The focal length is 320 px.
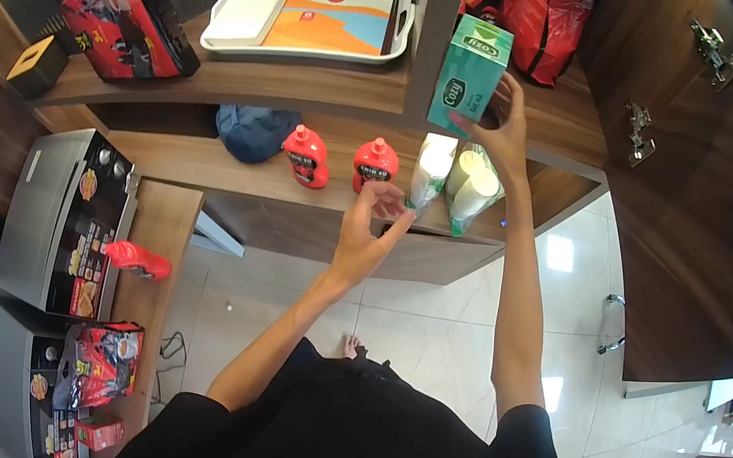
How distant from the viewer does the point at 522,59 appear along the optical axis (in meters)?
0.450

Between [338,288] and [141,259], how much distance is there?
0.564 meters

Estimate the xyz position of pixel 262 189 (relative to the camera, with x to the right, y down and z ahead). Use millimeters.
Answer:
(-293, -112, 866)

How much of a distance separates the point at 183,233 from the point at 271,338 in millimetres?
595

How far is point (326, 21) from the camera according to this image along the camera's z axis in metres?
0.497

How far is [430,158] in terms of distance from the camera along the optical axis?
67.6cm

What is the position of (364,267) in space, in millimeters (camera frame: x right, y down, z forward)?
(-2, 47, 386)

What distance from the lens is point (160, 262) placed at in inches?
27.13

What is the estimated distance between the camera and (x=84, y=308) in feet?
1.839

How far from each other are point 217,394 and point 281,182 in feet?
2.146

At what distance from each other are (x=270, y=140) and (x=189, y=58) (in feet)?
1.339

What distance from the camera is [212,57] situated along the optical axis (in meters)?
0.448

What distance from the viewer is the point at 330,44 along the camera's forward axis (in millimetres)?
470

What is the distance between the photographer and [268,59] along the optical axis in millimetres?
458

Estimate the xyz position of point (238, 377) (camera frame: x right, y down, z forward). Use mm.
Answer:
(-156, 187, 345)

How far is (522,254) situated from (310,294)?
0.911 feet

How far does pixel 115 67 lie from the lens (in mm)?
407

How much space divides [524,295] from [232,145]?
753 mm
